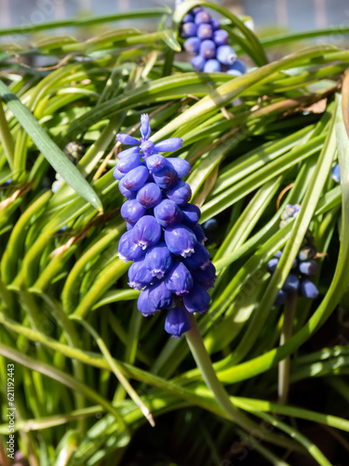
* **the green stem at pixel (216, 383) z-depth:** 181 mm
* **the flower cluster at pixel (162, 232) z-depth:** 162 mm
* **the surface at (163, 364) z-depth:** 209 mm
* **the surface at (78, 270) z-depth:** 198 mm
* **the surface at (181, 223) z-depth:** 160 mm
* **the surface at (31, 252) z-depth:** 202 mm
